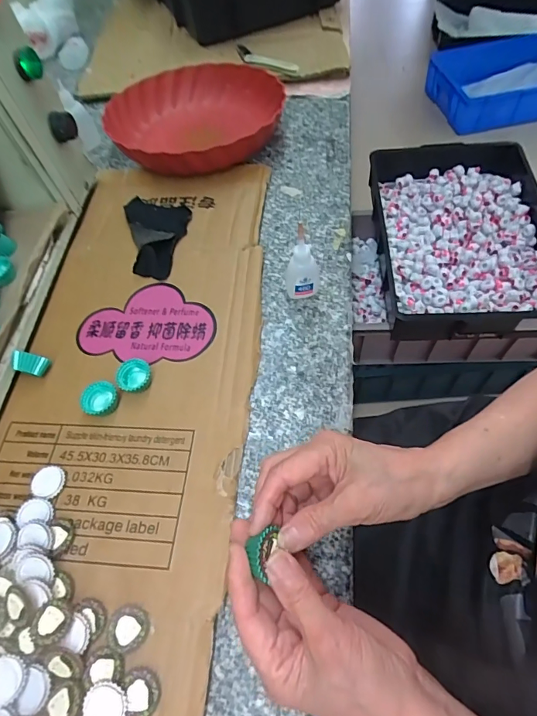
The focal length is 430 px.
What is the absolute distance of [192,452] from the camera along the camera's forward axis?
0.37 metres

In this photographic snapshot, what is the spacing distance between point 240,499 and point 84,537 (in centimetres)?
12.5

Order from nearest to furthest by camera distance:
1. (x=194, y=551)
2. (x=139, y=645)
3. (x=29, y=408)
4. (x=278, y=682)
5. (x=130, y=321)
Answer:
1. (x=278, y=682)
2. (x=139, y=645)
3. (x=194, y=551)
4. (x=29, y=408)
5. (x=130, y=321)

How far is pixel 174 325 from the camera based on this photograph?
44.5 centimetres

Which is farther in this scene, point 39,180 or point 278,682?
point 39,180

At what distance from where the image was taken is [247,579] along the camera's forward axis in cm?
26.6

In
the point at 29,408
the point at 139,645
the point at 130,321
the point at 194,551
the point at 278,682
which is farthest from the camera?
the point at 130,321

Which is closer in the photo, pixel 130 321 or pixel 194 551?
pixel 194 551

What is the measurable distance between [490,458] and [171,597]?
0.25m

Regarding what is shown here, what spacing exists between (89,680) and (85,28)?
1.14m

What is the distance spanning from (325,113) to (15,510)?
2.109 feet

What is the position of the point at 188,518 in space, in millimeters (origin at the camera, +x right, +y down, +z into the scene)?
(-64, 128, 345)

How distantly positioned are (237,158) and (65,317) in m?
0.29

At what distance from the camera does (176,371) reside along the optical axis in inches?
16.48

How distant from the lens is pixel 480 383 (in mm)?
1080

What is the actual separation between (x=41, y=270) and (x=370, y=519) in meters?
0.42

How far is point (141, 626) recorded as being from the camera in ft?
0.98

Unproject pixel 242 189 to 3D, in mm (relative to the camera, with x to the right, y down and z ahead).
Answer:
(-33, -214, 545)

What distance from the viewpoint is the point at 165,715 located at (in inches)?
11.00

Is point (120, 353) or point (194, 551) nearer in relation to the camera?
point (194, 551)

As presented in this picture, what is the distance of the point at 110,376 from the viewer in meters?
0.42

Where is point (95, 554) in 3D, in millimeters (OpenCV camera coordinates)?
(-134, 152, 334)

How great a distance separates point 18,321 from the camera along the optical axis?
43.7cm
